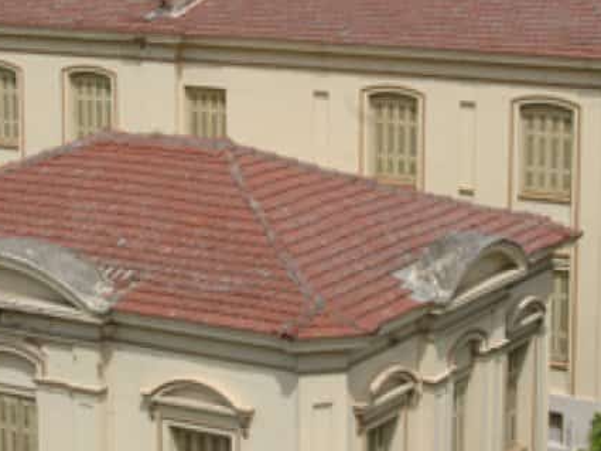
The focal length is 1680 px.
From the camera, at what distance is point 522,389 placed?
2711 cm

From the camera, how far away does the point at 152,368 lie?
75.2ft

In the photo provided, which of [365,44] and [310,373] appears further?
[365,44]

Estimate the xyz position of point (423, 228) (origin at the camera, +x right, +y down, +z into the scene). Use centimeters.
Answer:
(190, 4, 2607)

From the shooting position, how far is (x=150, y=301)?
22.8 meters

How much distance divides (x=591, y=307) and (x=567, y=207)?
1.96 m

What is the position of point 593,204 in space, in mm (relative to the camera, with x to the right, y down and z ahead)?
(5438, -397, 31334)

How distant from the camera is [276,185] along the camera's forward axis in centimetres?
2576

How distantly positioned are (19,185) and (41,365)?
4.26 m

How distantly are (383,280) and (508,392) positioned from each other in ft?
13.8

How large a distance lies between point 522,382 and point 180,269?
6.61 metres

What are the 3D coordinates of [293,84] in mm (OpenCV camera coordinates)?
(-145, -2902, 34435)

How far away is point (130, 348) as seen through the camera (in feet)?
75.5

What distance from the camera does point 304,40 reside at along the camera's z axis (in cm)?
3373

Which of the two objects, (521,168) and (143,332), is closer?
(143,332)

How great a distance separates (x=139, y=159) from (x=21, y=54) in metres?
11.8

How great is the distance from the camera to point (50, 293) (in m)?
23.2

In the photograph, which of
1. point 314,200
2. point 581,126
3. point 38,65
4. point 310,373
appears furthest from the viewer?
point 38,65

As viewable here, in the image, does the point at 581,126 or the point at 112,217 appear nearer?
the point at 112,217

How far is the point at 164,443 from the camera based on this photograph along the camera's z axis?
2299 cm

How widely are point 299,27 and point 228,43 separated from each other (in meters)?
1.60

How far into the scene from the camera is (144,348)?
75.1 ft

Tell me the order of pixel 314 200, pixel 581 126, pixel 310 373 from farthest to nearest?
pixel 581 126 → pixel 314 200 → pixel 310 373
